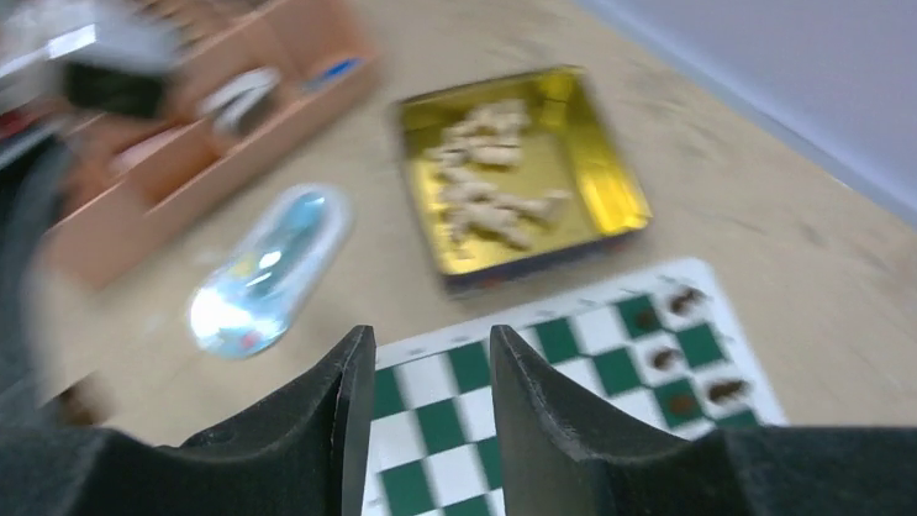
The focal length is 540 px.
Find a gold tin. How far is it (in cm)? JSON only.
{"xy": [572, 161], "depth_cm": 49.7}
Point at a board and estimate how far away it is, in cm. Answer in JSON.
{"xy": [600, 330], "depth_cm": 44.1}
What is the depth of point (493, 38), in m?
0.551
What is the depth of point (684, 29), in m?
0.537
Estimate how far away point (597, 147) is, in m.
0.467
